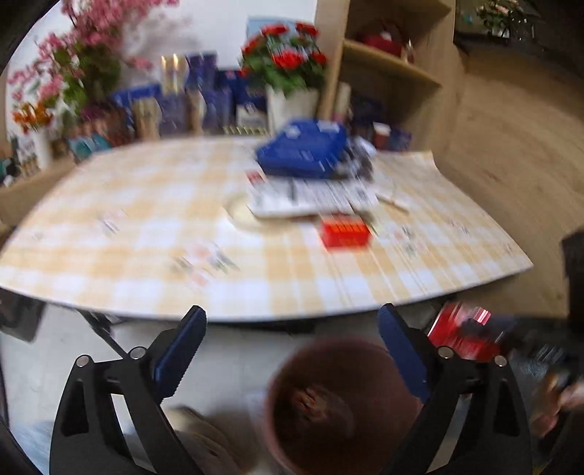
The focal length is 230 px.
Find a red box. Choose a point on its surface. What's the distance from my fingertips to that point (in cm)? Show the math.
Where the fingertips would meet: pixel (290, 301), depth ≈ 13.1 cm
Red box: pixel (345, 234), depth ≈ 25.7 cm
Forward = object depth - fingertip depth = 25.7 - 13.1 = 12.6 cm
Right of the fingertips ≈ 6.4 cm
Down from the fingertips ≈ -4.5 cm
Straight-line distance = sqrt(forward^2 + right^2 + down^2) = sqrt(12.6^2 + 6.4^2 + (-4.5)^2) = 14.8 cm
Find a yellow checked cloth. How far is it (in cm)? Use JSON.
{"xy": [145, 234], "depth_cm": 24.2}
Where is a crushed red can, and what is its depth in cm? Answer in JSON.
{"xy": [458, 335], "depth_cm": 14.9}
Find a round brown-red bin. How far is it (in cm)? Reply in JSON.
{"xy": [281, 387], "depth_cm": 28.7}
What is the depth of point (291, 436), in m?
0.33
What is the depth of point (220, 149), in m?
0.50
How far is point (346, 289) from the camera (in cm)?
21.9
